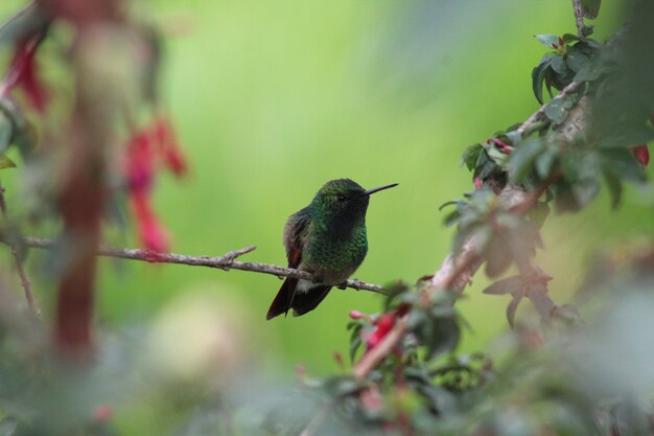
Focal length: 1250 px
Prompt: open gripper how much for the blurred red flower in foreground at column 144, row 177?
Response: Side to side, the width of the blurred red flower in foreground at column 144, row 177 is about 21 mm.

Prompt: Am I right that the out-of-focus leaf cluster at column 561, row 63 is wider than 70 mm?
Response: nope

Prompt: The out-of-focus leaf cluster at column 561, row 63 and the blurred red flower in foreground at column 144, row 177: which one is nearer to the camera?
Response: Between the blurred red flower in foreground at column 144, row 177 and the out-of-focus leaf cluster at column 561, row 63, the nearer to the camera turns out to be the blurred red flower in foreground.

Prompt: Along its longest axis, how long is the blurred red flower in foreground at column 144, row 177?
Response: A ruler laid along the blurred red flower in foreground at column 144, row 177 would read about 48 mm.

